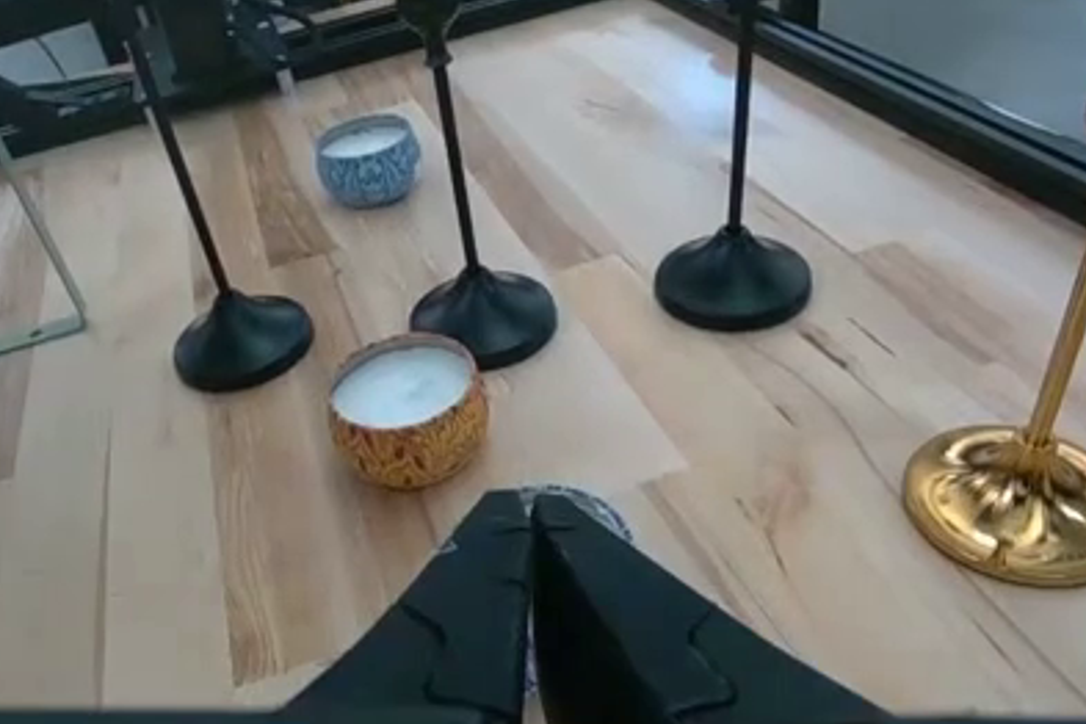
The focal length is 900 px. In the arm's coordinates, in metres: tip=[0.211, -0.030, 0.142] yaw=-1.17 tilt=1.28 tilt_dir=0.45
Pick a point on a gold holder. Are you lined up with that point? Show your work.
Gold holder: pixel (1023, 507)
Spot straight below the gripper: below the image
Gap right in the image ≈ 0.146 m
Gap up in the image ≈ 0.116 m
Image right, in the arm's axes = (cos(yaw), sin(yaw)) = (cos(-1.17), sin(-1.17)) = (0.390, -0.921)
Image up, in the arm's axes = (-sin(yaw), cos(yaw)) = (0.921, 0.390)
Move = gap right × image right + gap up × image up = 0.146 × (0.390, -0.921) + 0.116 × (0.921, 0.390) = (0.164, -0.089) m
Goal = tip + move = (0.211, -0.030) + (0.164, -0.089) = (0.375, -0.119) m
Distance to move = √(0.164² + (-0.089)²) = 0.187 m
Lined up (within 0.02 m)? 0.187 ≥ 0.02, so no
